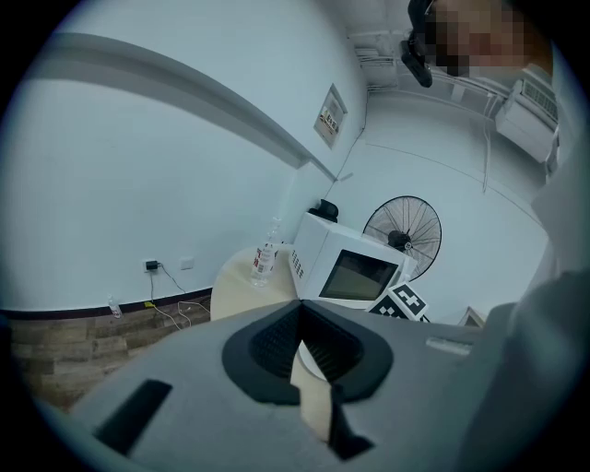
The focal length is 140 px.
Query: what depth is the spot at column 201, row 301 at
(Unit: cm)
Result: approximately 98cm
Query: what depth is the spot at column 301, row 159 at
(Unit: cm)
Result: approximately 132cm
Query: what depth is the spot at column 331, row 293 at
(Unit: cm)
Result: approximately 40cm
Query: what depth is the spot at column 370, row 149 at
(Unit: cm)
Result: approximately 159cm
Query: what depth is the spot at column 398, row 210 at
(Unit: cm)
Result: approximately 101cm
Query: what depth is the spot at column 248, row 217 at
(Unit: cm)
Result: approximately 114cm
